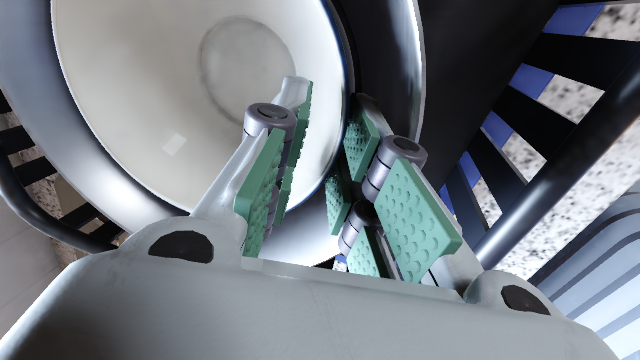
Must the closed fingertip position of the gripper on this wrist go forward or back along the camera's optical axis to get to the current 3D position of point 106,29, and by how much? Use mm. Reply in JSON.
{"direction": "forward", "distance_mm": 20}

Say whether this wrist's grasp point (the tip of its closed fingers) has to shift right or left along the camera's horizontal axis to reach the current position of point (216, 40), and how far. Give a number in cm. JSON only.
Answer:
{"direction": "left", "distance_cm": 6.6}

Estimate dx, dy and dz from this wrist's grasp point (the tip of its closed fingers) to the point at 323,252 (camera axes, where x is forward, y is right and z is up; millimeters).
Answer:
(19, 2, -52)

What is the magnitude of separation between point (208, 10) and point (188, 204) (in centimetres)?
11.6

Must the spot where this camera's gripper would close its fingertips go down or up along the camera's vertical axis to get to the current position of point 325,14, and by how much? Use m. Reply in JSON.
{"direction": "up", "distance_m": 0.048}

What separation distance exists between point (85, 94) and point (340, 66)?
0.143 meters

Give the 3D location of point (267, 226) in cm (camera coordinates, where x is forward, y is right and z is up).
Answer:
(10.5, -2.0, -1.8)

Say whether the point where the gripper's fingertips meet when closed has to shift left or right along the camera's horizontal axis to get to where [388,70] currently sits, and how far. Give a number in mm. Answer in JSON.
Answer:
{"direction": "right", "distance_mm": 35}

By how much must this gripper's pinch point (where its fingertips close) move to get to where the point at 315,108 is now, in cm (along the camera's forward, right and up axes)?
(3.9, -0.2, 3.0)

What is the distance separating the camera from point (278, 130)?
0.078m

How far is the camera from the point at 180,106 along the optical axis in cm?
19.0

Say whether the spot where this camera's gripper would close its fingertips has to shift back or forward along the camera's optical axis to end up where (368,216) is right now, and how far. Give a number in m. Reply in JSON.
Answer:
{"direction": "back", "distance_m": 0.024}

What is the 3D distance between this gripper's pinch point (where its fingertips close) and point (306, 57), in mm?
66

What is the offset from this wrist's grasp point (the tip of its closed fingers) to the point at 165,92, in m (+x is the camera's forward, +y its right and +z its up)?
(0.055, -0.102, 0.044)

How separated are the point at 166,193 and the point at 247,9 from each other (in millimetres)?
120

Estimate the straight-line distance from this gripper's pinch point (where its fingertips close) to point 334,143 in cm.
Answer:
0.9

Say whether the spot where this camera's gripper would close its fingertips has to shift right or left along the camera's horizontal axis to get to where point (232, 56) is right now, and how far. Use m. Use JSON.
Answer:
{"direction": "left", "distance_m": 0.056}

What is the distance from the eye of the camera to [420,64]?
9.0 cm

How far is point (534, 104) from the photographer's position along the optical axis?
0.150m

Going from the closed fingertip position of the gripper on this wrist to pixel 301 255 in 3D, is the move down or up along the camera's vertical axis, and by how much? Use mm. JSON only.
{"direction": "down", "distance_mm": 57}
